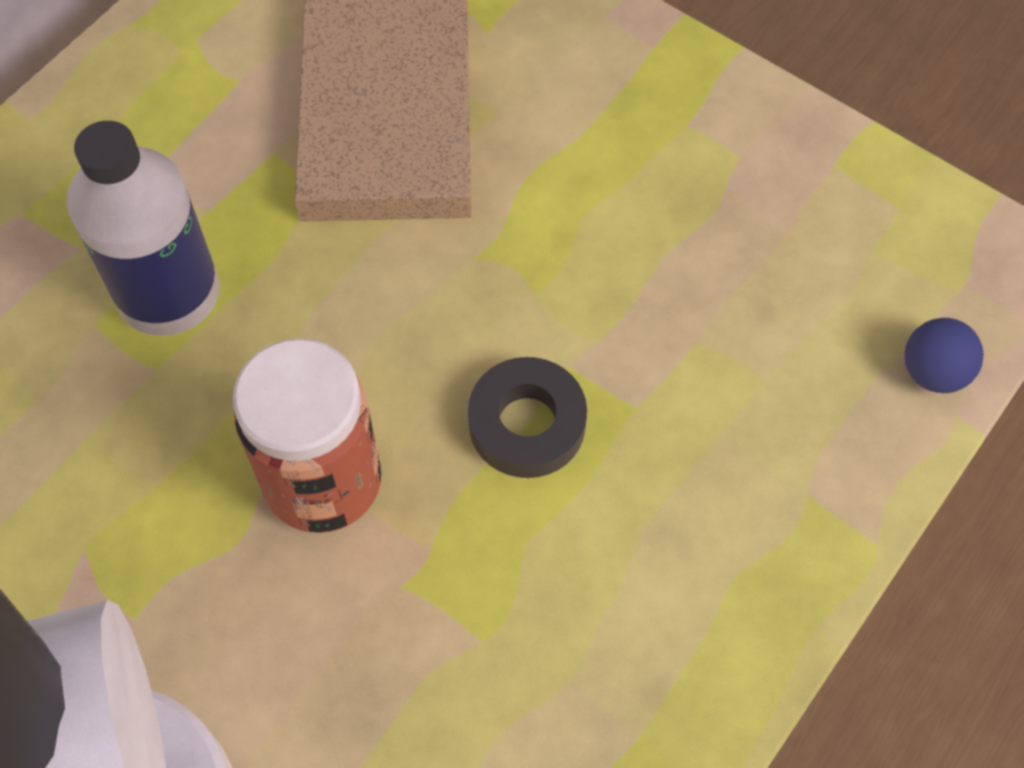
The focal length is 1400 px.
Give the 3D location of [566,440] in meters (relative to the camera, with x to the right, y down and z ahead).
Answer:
(0.030, 0.031, 0.769)

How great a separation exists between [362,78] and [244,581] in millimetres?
322

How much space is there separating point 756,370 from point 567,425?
12.0cm

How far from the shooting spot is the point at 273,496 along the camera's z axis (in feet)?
2.384

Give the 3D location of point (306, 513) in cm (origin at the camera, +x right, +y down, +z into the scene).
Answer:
(-10.7, 6.8, 73.3)

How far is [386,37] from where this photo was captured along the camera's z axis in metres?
0.885

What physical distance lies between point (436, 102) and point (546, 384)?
20.1 cm

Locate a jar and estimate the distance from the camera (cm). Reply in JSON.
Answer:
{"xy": [308, 434], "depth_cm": 66.7}

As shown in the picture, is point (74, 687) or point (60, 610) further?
point (60, 610)

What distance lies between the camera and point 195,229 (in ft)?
2.522

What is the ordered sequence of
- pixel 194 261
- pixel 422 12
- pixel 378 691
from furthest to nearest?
pixel 422 12, pixel 194 261, pixel 378 691

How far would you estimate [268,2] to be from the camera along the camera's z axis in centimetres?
92.8

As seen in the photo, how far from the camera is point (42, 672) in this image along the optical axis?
0.485 m

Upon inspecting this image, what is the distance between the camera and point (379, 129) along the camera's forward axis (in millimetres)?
854

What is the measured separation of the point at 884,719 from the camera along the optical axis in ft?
5.151

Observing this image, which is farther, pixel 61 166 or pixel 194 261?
pixel 61 166

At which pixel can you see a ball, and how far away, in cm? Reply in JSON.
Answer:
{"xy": [944, 355], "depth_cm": 76.9}

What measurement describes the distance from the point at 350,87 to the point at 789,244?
286 mm

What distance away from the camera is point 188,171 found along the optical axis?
86.9 centimetres
